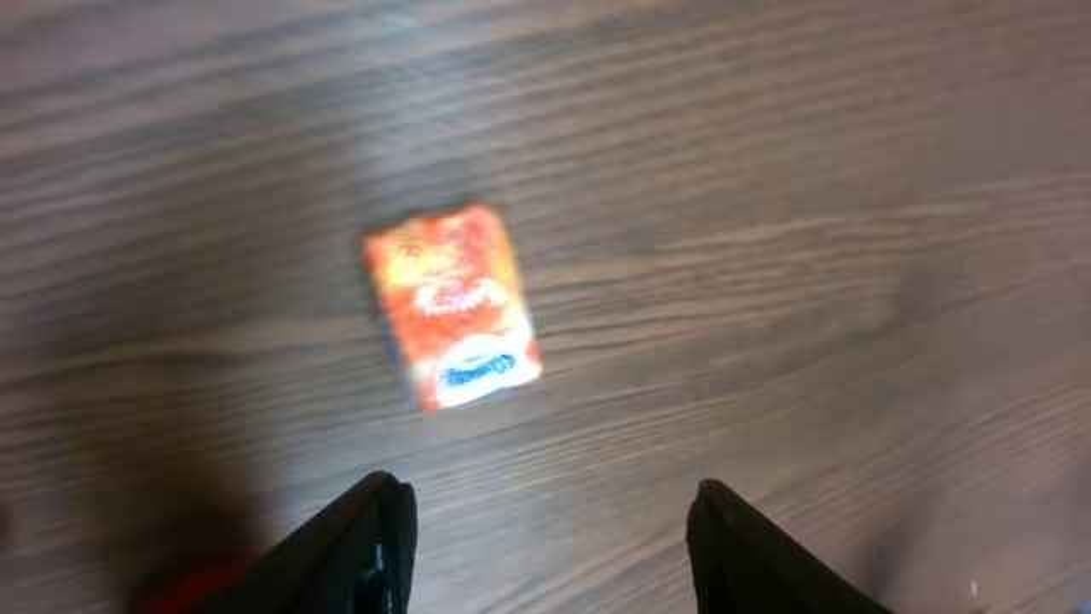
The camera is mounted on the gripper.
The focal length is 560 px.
Check the length of the printed packet located at (440, 261). Roughly is fine.
Answer:
about 73 mm
I'd like to know the width of the printed packet located at (440, 261). Roughly is fine.
Answer:
about 50 mm
What distance is the printed packet located at (440, 261) from the camera at? Roughly is fine.
Answer:
about 203 mm
